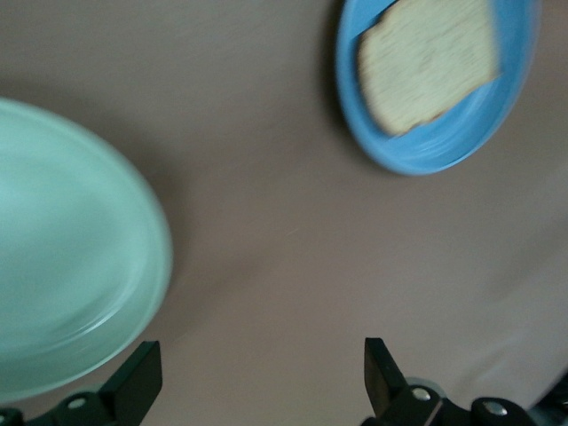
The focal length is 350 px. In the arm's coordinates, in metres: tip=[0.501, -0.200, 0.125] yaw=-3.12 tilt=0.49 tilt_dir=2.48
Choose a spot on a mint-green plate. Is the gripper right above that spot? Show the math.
Mint-green plate: pixel (70, 265)
Spot straight below the gripper: (210, 236)
Error right in the picture ≈ -0.100 m
Error up in the picture ≈ 0.001 m
Picture right, in the arm's axes = (cos(yaw), sin(yaw)) = (cos(-3.12), sin(-3.12)) = (-1.000, -0.022)
Picture up, in the arm's axes = (-sin(yaw), cos(yaw)) = (0.022, -1.000)
Move = error right × picture right + error up × picture up = -0.100 × (-1.000, -0.022) + 0.001 × (0.022, -1.000) = (0.100, 0.001) m
Goal = tip + move = (0.501, -0.200) + (0.100, 0.001) = (0.601, -0.199) m
Distance to move = √(0.100² + 0.001²) = 0.100 m
Lined up (within 0.02 m)? 0.100 ≥ 0.02, so no
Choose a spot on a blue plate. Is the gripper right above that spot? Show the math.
Blue plate: pixel (425, 156)
Spot straight below the gripper: (210, 236)
Error right in the picture ≈ 0.202 m
Error up in the picture ≈ 0.048 m
Picture right, in the arm's axes = (cos(yaw), sin(yaw)) = (cos(-3.12), sin(-3.12)) = (-1.000, -0.022)
Picture up, in the arm's axes = (-sin(yaw), cos(yaw)) = (0.022, -1.000)
Move = error right × picture right + error up × picture up = 0.202 × (-1.000, -0.022) + 0.048 × (0.022, -1.000) = (-0.201, -0.052) m
Goal = tip + move = (0.501, -0.200) + (-0.201, -0.052) = (0.300, -0.252) m
Distance to move = √((-0.201)² + (-0.052)²) = 0.208 m
Lined up (within 0.02 m)? 0.208 ≥ 0.02, so no
